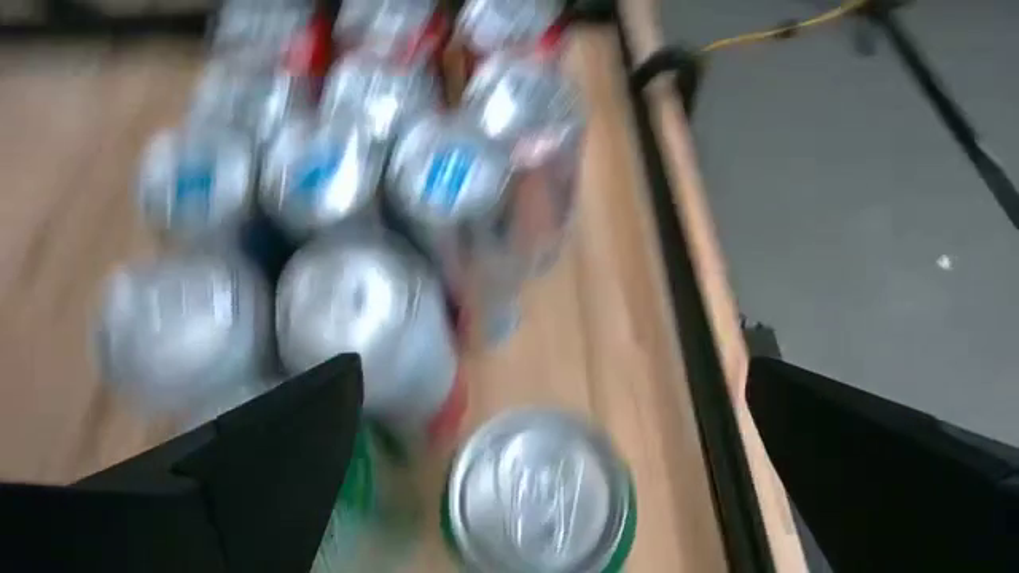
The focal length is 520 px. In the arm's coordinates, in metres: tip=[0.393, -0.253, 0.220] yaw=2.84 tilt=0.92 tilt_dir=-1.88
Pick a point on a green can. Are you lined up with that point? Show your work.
Green can: at (538, 487)
Where the gripper would land if it went straight down: (550, 451)
Error right in the image ~ -0.003 m
Error up in the image ~ -0.010 m
Image right, in the arm's axes = (cos(yaw), sin(yaw)) = (cos(2.84), sin(2.84)) = (-0.955, 0.297)
Image up, in the arm's axes = (-sin(yaw), cos(yaw)) = (-0.297, -0.955)
Move = error right * image right + error up * image up = -0.003 * (-0.955, 0.297) + (-0.010) * (-0.297, -0.955) = (0.006, 0.009) m
New position = tip + move = (0.393, -0.253) + (0.006, 0.009) = (0.399, -0.244) m
Distance to move = sqrt(0.006**2 + 0.009**2) = 0.011 m
Lined up (within 0.02 m)? 0.011 < 0.02, so yes
